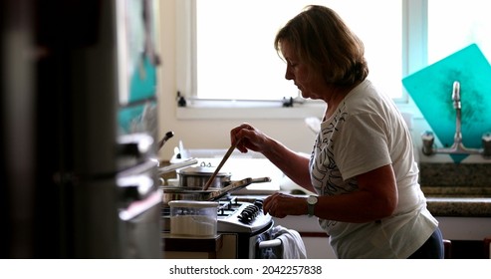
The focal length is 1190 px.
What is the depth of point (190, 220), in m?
3.228
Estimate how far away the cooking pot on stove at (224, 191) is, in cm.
352.9
